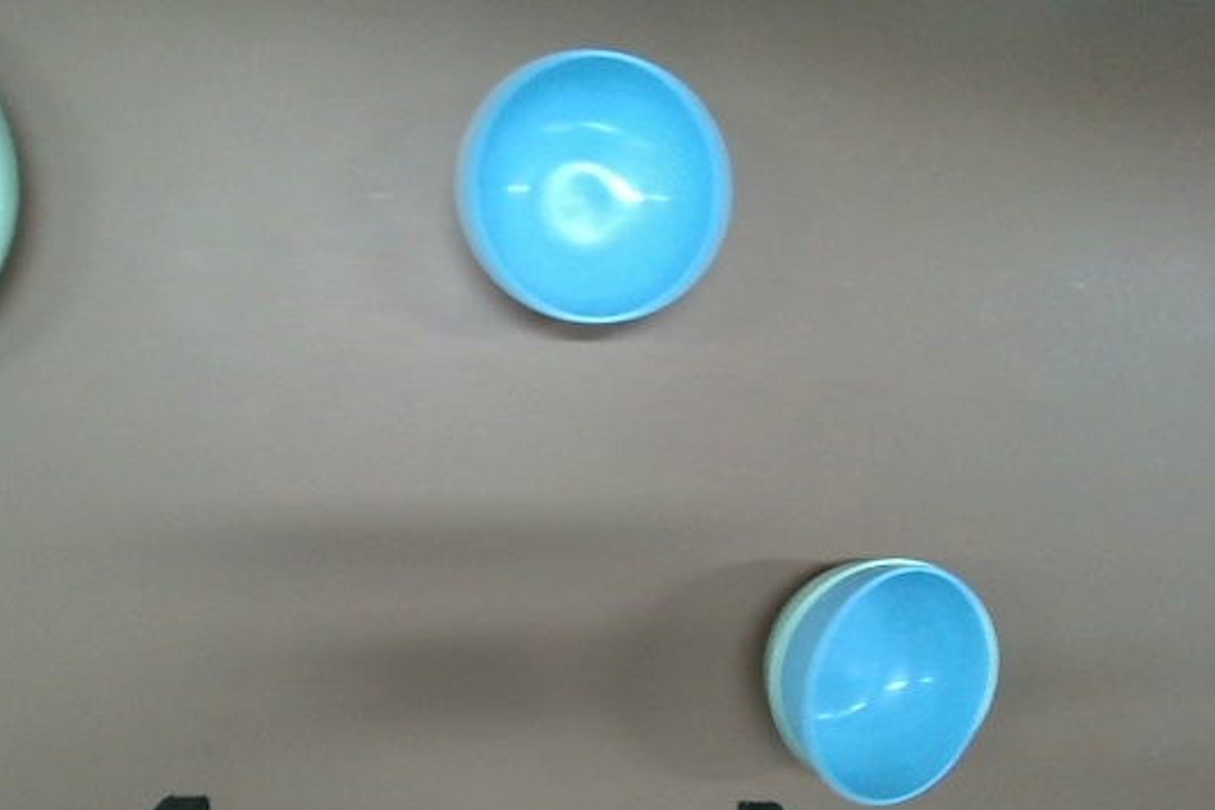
The blue bowl at (904, 685) has a width of 139 millimetres.
The green bowl at (776, 660) has a depth from the camera of 508 millimetres.
